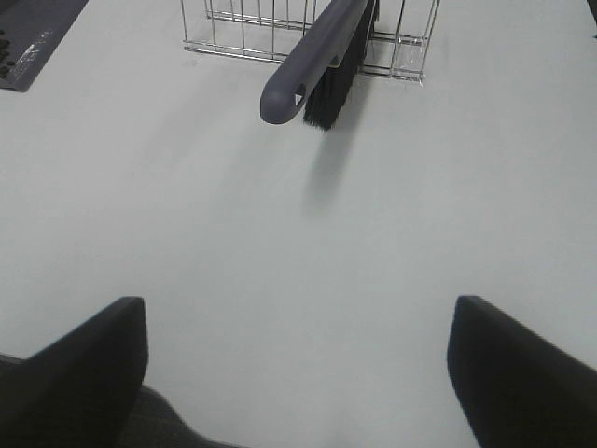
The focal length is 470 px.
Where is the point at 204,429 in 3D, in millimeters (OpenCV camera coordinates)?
(-62, 148, 313)

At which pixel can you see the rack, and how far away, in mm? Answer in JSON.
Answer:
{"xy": [234, 22], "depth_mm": 632}

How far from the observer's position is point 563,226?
1.418 ft

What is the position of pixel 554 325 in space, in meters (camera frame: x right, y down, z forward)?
(0.200, 0.092, 0.369)

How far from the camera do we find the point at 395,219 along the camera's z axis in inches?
16.90

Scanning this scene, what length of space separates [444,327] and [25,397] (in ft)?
1.105

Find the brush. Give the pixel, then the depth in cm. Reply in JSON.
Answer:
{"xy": [312, 56], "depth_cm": 36.7}

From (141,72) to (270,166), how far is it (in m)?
0.215

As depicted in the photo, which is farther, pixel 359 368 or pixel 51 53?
pixel 51 53

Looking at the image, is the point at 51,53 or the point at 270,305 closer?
the point at 270,305

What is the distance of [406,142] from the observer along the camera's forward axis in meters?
0.497

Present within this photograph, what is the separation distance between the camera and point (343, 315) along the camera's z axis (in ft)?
1.206

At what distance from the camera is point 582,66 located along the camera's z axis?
597 mm

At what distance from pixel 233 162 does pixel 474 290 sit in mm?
252

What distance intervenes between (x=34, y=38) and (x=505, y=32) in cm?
61.2

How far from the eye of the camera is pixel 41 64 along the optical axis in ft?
1.812

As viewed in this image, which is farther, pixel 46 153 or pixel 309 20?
pixel 309 20

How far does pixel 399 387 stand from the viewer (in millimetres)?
334

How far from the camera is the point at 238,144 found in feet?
1.591
